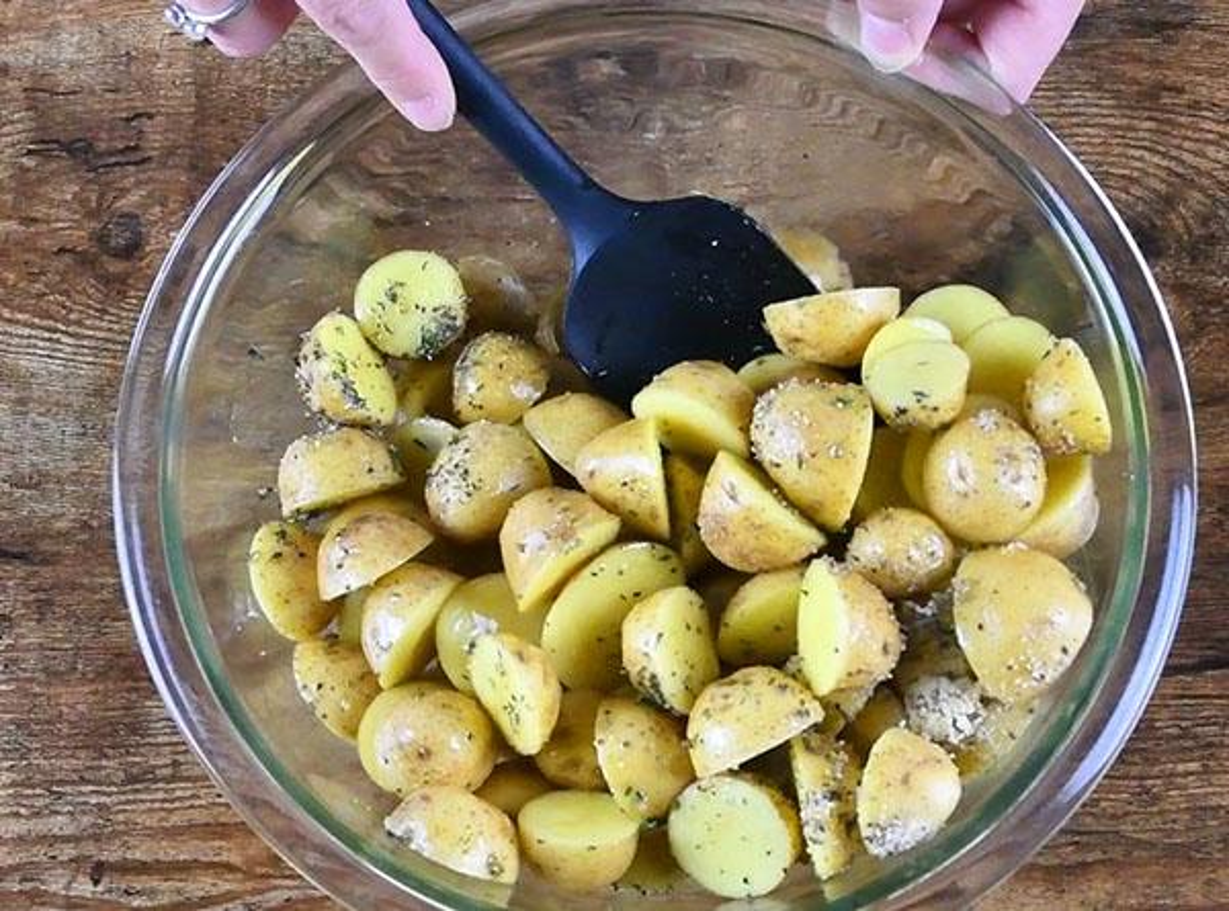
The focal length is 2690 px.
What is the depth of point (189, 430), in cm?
75.2
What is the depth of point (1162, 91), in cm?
80.4
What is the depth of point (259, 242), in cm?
75.9
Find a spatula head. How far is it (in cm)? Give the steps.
Location: (674, 293)
Edge pixels: (564, 342), (777, 246)
Apparent span = √((777 - 564)² + (342 - 246)²) = 234 px
Actual span ≈ 6.5 cm
Distance = focal length × actual span / apparent span = 2690 × 6.5 / 234 = 74.7 cm
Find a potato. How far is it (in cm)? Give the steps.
Location: (1019, 619)
Edge pixels: (1006, 547), (1031, 697)
Apparent span = √((1031 - 1006)² + (697 - 547)²) = 152 px
Actual span ≈ 3.8 cm
Distance = focal length × actual span / apparent span = 2690 × 3.8 / 152 = 67.2 cm
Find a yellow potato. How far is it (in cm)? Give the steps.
Location: (603, 611)
Edge pixels: (560, 678), (652, 543)
Apparent span = √((652 - 560)² + (678 - 543)²) = 163 px
Actual span ≈ 4.3 cm
Distance = focal length × actual span / apparent span = 2690 × 4.3 / 163 = 71.0 cm
